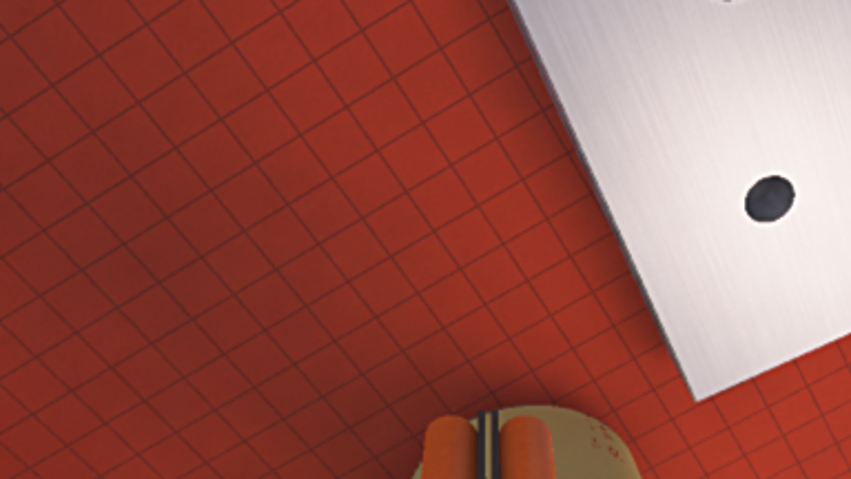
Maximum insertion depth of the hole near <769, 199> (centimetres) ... 0.9 cm
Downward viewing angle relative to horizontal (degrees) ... 63 deg
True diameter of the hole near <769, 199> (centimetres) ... 1.0 cm
